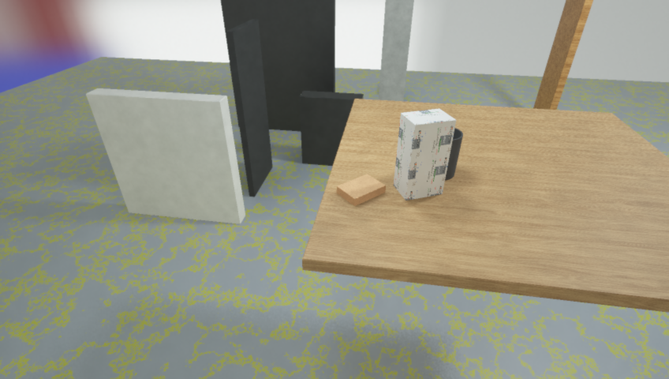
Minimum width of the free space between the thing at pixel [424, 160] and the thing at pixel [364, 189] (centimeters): 3cm
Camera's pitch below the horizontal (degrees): 33 deg
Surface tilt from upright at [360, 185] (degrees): 90 deg
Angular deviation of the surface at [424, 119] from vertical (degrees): 89 deg
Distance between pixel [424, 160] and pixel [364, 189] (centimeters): 15cm
